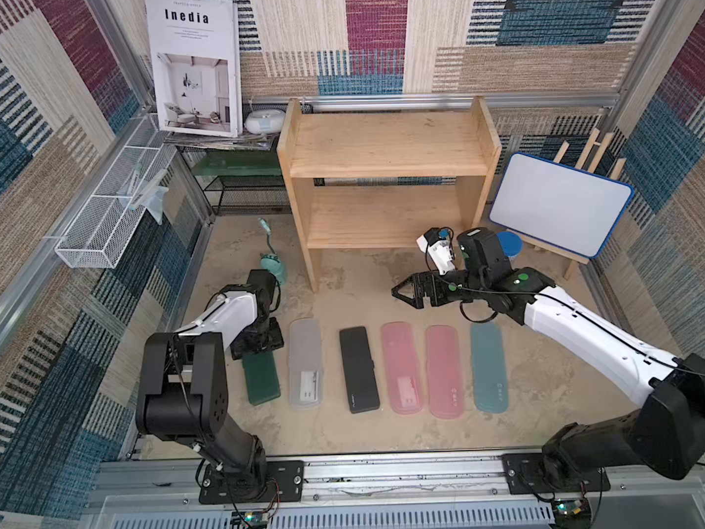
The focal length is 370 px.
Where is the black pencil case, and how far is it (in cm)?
(361, 378), 86.4 cm
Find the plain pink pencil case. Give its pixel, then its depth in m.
(443, 360), 0.910 m
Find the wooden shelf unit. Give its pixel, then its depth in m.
(353, 179), 1.193 m
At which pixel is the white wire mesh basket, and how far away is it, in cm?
(98, 238), 71.5 cm
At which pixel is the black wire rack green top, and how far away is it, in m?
(236, 183), 1.171 m
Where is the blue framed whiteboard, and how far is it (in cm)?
(533, 191), 95.0 cm
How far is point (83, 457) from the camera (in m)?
0.732
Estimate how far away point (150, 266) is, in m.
0.959
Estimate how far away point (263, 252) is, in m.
0.994
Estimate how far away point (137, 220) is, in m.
0.749
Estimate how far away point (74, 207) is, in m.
0.700
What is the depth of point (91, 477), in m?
0.749
